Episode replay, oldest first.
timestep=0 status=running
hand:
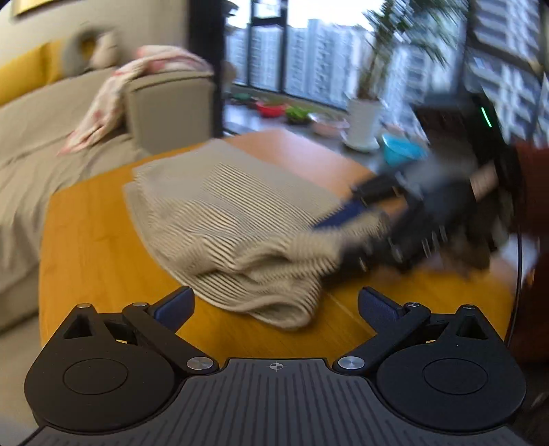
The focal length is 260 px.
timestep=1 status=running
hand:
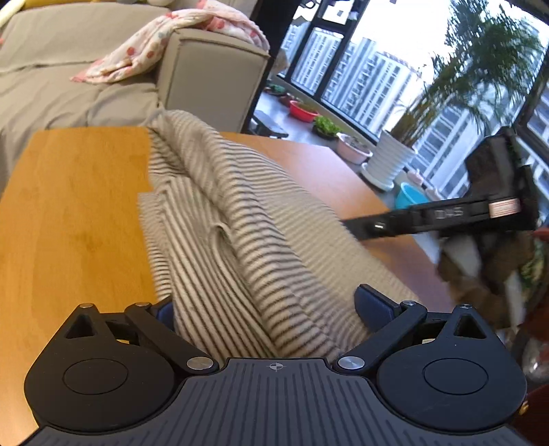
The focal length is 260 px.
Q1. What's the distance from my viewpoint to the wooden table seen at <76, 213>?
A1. Estimated at 0.168 m.

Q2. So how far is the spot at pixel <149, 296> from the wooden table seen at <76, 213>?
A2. Best guess: 0.102 m.

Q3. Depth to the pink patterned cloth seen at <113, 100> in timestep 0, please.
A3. That's 0.619 m.

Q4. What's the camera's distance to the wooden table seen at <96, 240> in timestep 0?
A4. Looks like 0.254 m.

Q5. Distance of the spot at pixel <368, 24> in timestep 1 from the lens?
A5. Around 1.878 m.

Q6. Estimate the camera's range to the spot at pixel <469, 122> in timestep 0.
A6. Depth: 0.129 m.

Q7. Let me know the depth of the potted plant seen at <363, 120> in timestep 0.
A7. The depth is 1.693 m.

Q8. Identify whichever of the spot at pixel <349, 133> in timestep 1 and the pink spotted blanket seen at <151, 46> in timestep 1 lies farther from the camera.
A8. My answer is the spot at pixel <349, 133> in timestep 1.

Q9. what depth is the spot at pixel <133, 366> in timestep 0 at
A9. About 0.052 m.

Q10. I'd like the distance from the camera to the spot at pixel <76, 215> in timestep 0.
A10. Estimated at 0.287 m.

